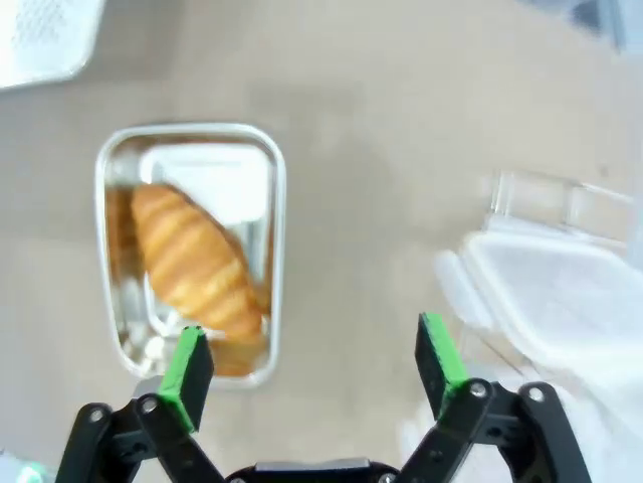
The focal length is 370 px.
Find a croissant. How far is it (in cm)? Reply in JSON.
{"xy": [195, 262], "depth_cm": 24.5}
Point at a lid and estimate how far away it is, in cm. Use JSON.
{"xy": [564, 299], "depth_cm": 20.2}
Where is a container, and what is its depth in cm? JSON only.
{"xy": [228, 166], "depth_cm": 27.1}
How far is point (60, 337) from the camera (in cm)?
30.0
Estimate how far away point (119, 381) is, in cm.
31.6
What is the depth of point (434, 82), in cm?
26.2
